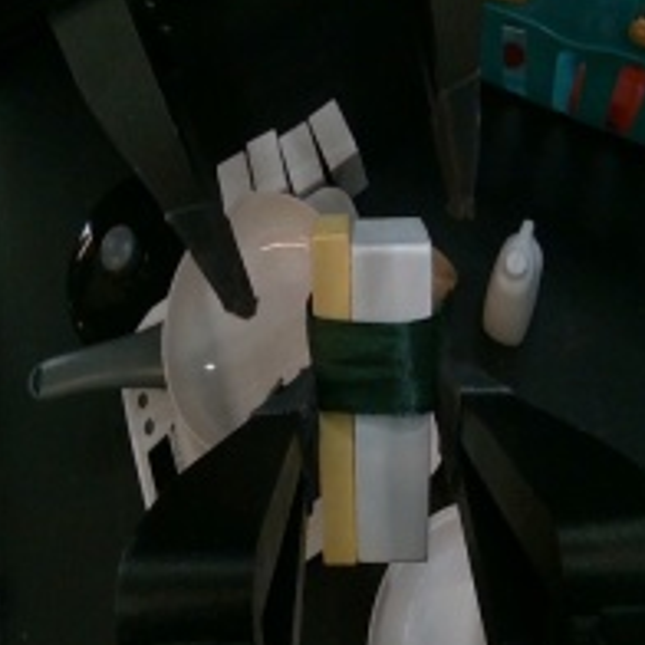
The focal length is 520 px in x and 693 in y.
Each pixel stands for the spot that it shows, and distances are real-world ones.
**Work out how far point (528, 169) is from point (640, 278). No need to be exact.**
10 cm

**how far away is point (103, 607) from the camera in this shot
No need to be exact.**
43 cm

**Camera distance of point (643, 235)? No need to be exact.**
36 cm

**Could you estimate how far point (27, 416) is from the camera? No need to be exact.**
49 cm

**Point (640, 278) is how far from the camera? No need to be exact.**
36 cm

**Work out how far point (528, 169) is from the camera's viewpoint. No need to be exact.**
40 cm

